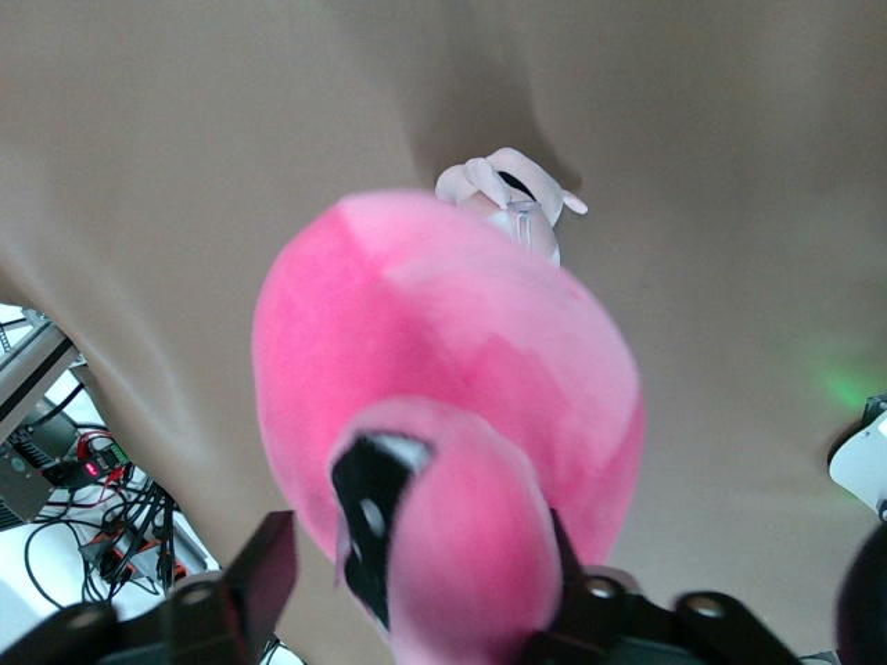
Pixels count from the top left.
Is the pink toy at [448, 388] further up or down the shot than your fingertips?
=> up
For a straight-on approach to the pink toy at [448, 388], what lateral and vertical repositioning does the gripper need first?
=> right by 1.1 cm; up by 4.5 cm
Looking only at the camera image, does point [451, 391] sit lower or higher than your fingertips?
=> higher
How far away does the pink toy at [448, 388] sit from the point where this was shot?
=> about 15.2 cm
